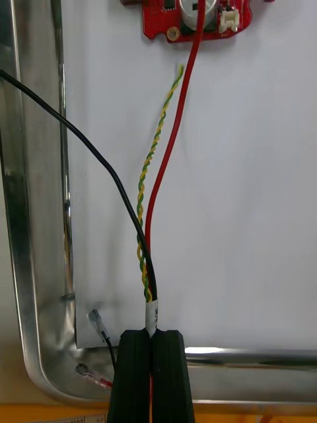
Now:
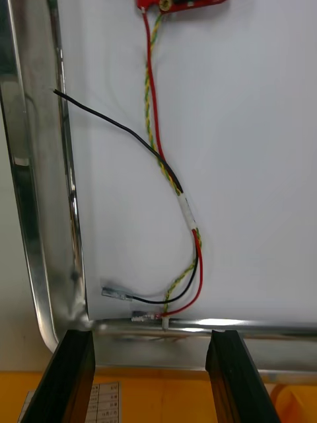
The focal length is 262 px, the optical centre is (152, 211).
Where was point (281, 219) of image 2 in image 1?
[275, 246]
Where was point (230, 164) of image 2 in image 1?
[229, 191]
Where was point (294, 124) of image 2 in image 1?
[290, 156]
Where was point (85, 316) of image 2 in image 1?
[73, 345]
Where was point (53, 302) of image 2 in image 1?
[41, 332]
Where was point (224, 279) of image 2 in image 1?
[218, 305]
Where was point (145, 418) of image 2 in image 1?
out of view
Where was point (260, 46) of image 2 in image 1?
[261, 81]
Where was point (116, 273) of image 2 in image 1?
[108, 298]
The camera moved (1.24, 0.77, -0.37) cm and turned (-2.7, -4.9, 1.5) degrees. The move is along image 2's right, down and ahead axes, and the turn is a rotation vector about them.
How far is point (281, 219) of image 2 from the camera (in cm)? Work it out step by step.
In image 1: (275, 246)
Lens distortion: small
Corrected for the turn = (275, 246) rotated by (2.7, 4.9, -1.5) degrees = (304, 231)
Parallax in x = 304 - 281 = 23 px
Pixels from centre = 304 - 152 = 152 px
Depth = (focal length * move right - pixels from centre * move ahead) / parallax = (262 * 1.24 - 152 * (-0.37)) / 23 = (324.88 - (-56.24)) / 23 = 381.12 / 23 = 16.6 cm
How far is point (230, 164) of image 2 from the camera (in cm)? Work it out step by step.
In image 1: (229, 191)
Lens distortion: small
Corrected for the turn = (229, 191) rotated by (2.7, 4.9, -1.5) degrees = (254, 175)
Parallax in x = 254 - 230 = 24 px
Pixels from centre = 254 - 152 = 102 px
Depth = (focal length * move right - pixels from centre * move ahead) / parallax = (262 * 1.24 - 102 * (-0.37)) / 24 = (324.88 - (-37.74)) / 24 = 362.62 / 24 = 15.1 cm
